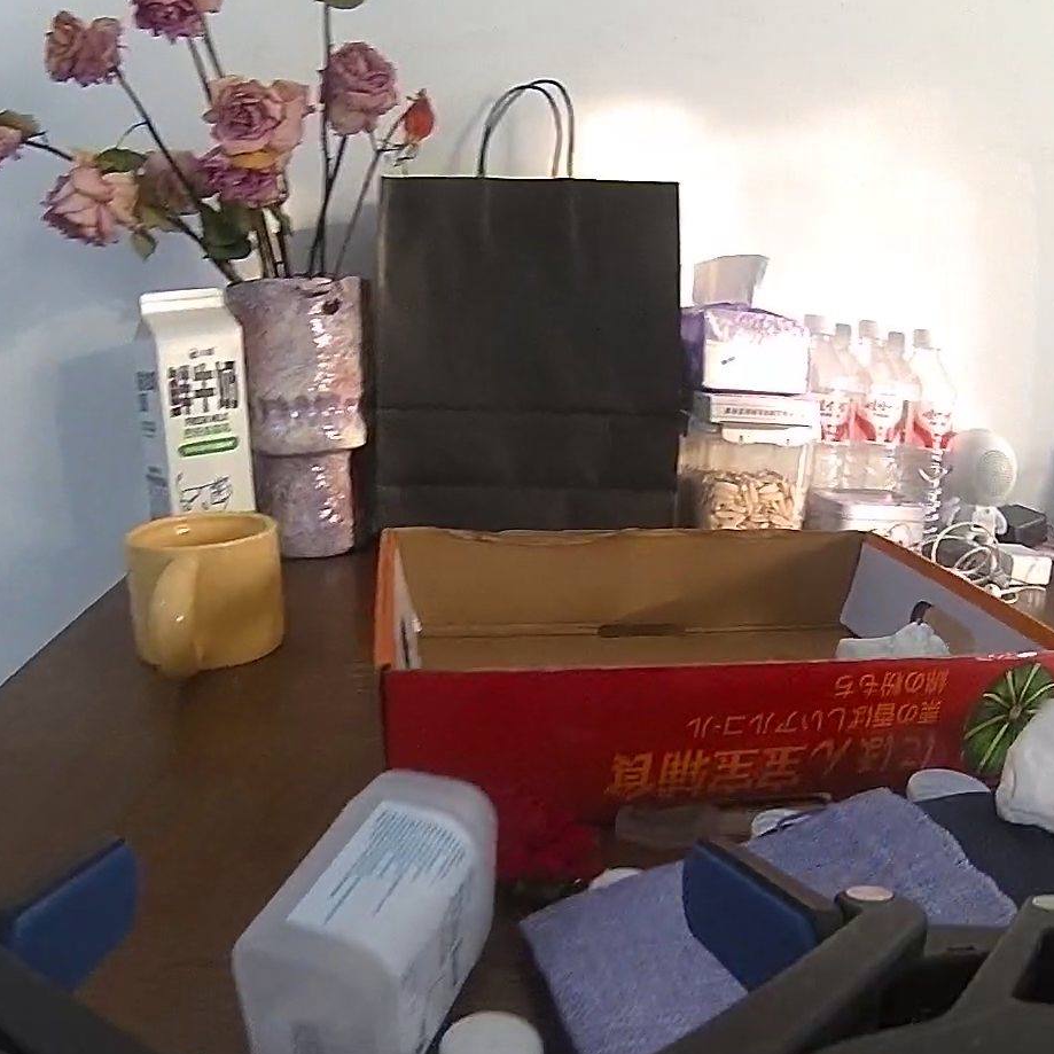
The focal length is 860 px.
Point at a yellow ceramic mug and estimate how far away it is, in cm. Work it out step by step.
Position in the image: (203, 575)
Endpoints: (130, 599), (281, 588)
Apparent span = √((281 − 130)² + (599 − 588)²) = 151 px
True span ≈ 9.1 cm
Depth = focal length × true span / apparent span = 860 × 9.1 / 151 = 51.8 cm
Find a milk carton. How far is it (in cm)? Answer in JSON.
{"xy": [190, 367], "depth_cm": 62.2}
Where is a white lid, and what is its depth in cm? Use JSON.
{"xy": [490, 1045], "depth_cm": 21.6}
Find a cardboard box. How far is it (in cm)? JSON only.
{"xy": [574, 672], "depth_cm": 30.5}
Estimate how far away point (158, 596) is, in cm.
44.2
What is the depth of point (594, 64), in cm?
66.7
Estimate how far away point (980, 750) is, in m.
0.326
